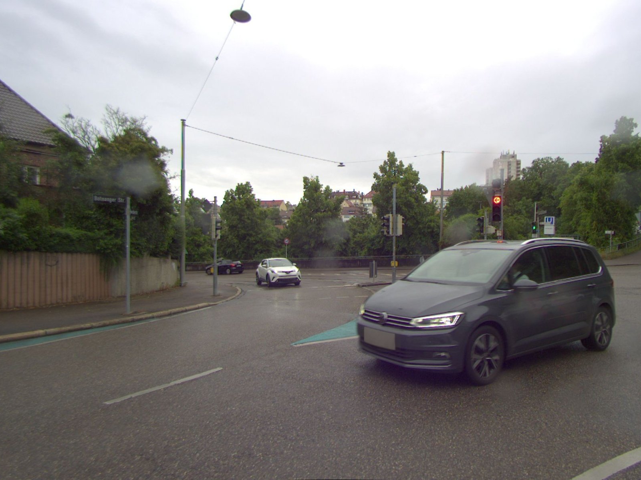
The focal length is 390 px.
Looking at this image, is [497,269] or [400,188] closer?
[497,269]

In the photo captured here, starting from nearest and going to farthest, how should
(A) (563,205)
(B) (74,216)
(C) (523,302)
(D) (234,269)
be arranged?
(C) (523,302) < (B) (74,216) < (D) (234,269) < (A) (563,205)

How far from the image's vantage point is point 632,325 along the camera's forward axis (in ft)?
24.1

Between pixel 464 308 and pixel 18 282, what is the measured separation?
12451mm

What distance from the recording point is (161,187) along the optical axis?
50.3 ft

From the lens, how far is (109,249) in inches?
571

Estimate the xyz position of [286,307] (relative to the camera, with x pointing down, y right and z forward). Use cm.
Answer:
(188, -99, 1156)

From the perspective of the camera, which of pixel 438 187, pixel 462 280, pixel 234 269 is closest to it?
pixel 462 280

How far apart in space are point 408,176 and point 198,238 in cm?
2812

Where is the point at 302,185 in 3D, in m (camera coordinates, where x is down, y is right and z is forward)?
(-5.53, -1.85, 42.17)

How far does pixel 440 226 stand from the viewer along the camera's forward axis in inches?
1311

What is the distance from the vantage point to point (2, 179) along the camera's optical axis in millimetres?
20660

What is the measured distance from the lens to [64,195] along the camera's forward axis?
2053cm

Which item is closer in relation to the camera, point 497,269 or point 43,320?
point 497,269

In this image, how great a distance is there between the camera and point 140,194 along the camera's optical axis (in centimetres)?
1484

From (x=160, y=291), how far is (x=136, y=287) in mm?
1101

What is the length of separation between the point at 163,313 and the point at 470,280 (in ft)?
27.7

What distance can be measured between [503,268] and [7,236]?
40.7ft

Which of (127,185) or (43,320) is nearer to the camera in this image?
(43,320)

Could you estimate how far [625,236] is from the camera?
3479 cm

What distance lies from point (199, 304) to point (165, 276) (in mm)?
7784

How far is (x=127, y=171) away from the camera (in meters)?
14.3

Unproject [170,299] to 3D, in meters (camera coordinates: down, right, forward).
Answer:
(1.98, -5.20, 13.96)
